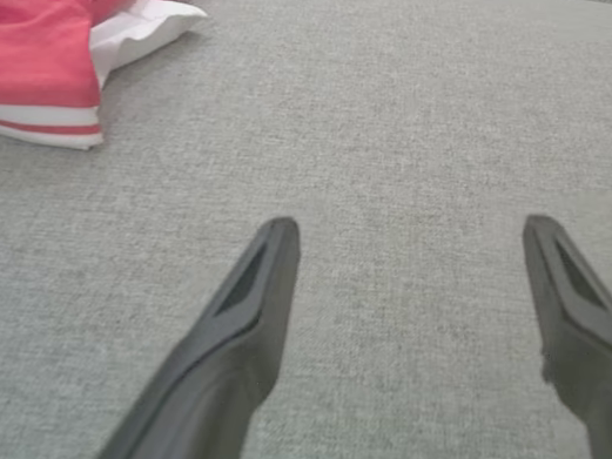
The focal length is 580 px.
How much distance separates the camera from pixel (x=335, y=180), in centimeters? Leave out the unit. 21.3
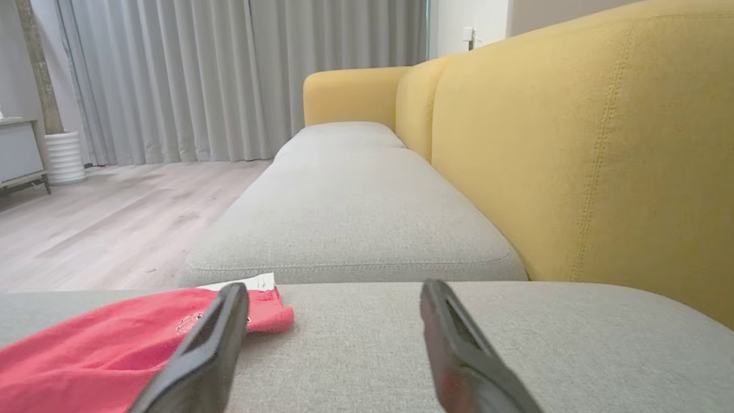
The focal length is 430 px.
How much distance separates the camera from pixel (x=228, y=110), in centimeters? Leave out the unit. 374.0
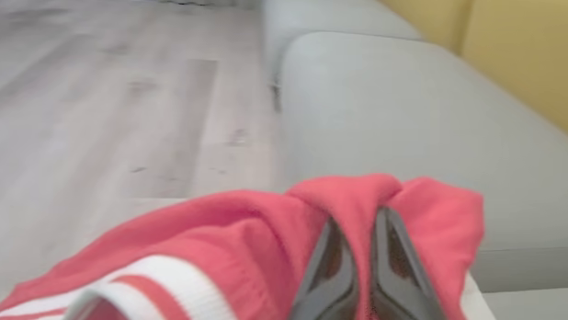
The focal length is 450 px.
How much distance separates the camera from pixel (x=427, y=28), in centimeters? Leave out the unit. 180.8
